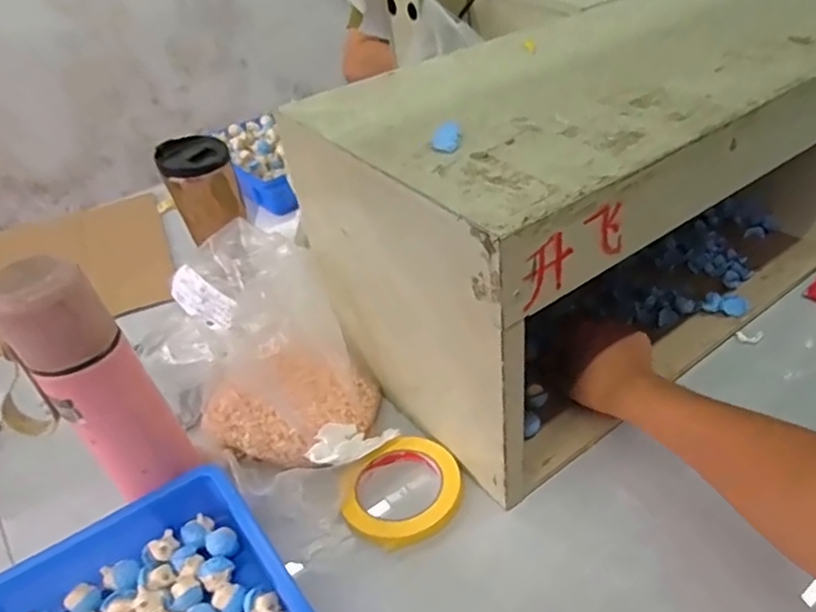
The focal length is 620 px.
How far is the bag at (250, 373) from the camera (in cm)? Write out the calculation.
Opposite edges: (229, 223), (355, 461)
Physical size ≈ 26.4 cm
Size in the image = √((355 - 229)² + (461 - 223)²) = 269 px
Distance from the camera = focal length × physical size / size in the image = 620 × 26.4 / 269 = 60.8 cm
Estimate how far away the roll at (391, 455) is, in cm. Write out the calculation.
Opposite edges: (341, 491), (462, 491)
Physical size ≈ 11.0 cm
Size in the image = 462 - 341 = 121 px
Distance from the camera = focal length × physical size / size in the image = 620 × 11.0 / 121 = 56.4 cm
